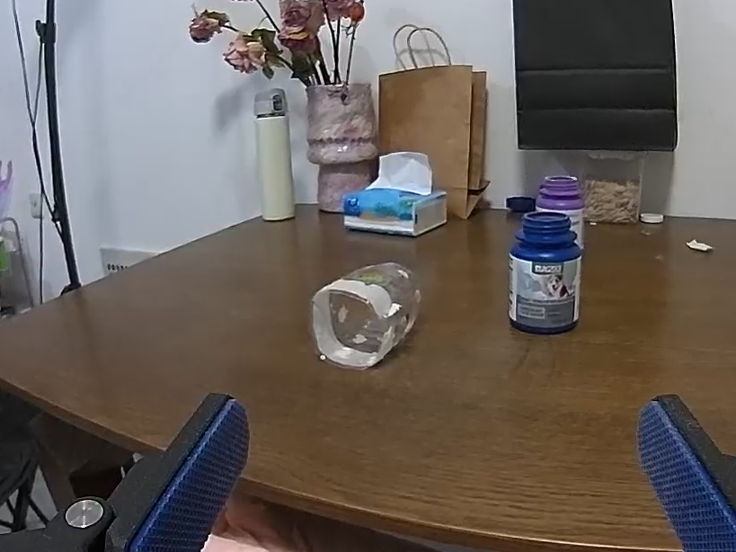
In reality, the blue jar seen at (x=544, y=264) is 60 mm wide.
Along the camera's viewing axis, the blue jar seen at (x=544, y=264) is 453 mm out.
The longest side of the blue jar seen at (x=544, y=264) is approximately 104 mm.
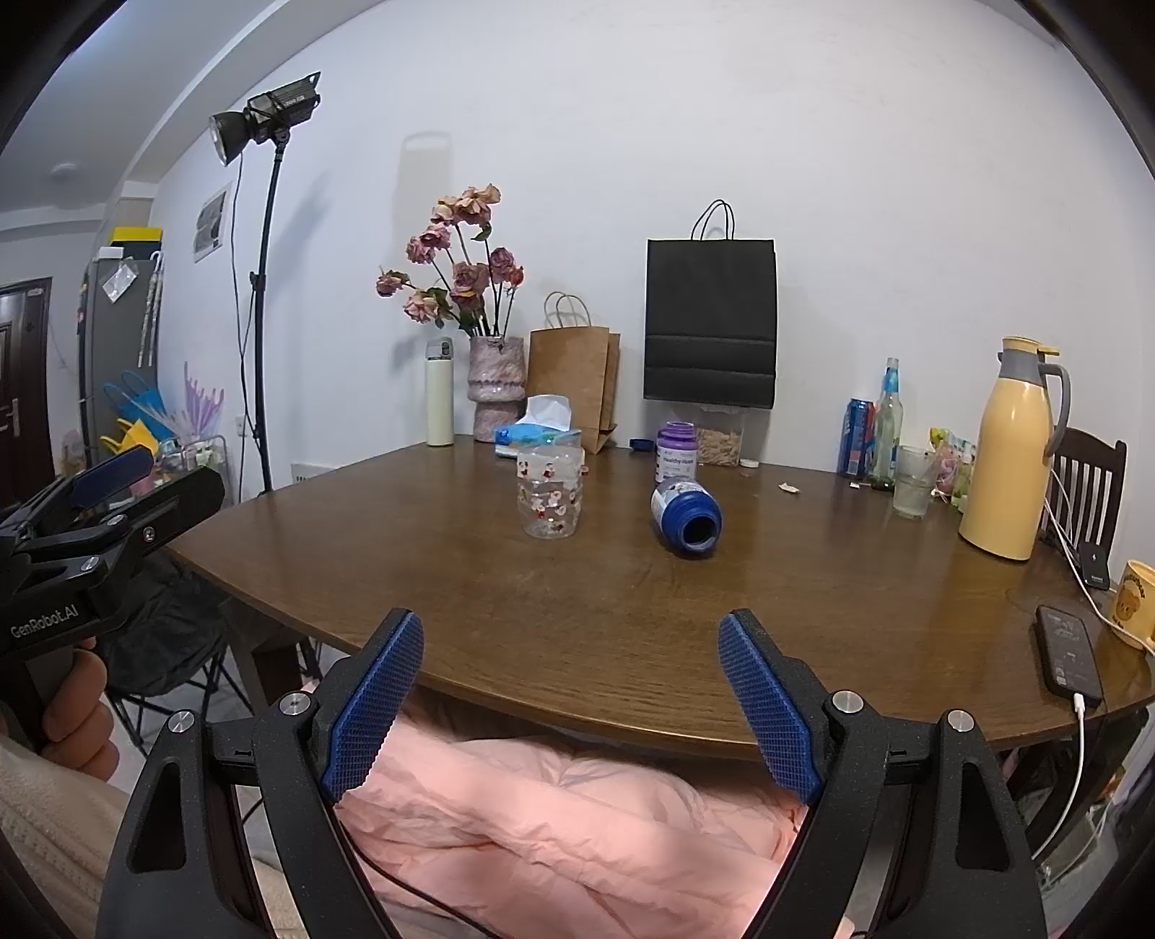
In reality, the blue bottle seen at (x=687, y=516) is 61 mm wide.
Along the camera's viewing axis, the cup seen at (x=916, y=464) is 535 mm out.
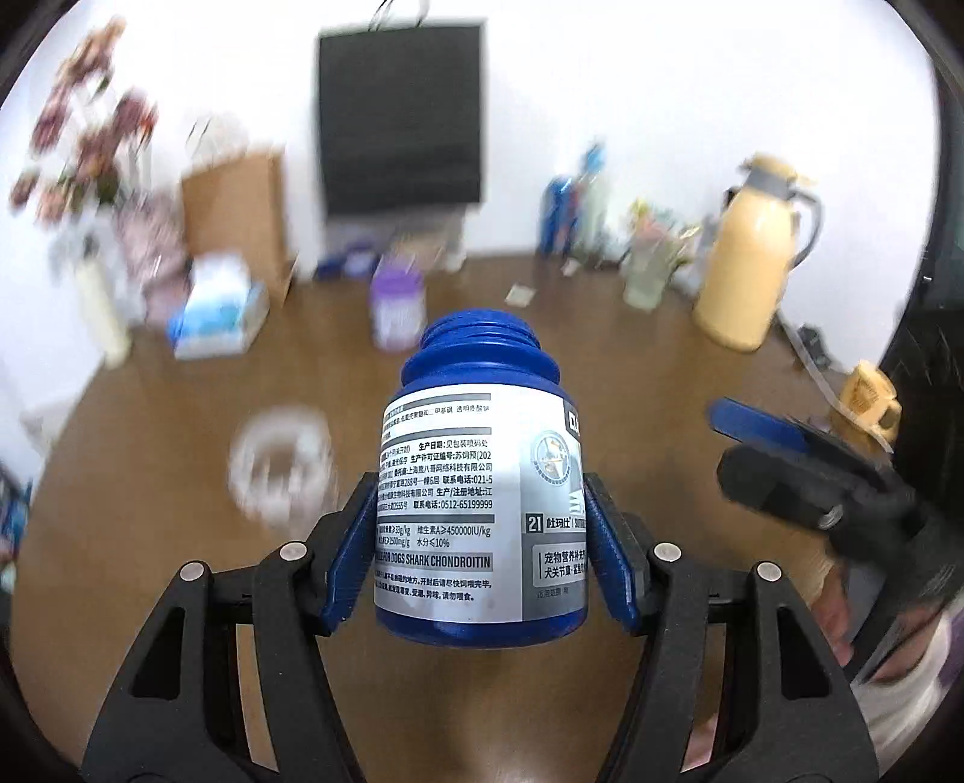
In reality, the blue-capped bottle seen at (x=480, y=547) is 54 mm wide.
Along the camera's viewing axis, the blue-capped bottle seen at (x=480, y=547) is 77 mm out.
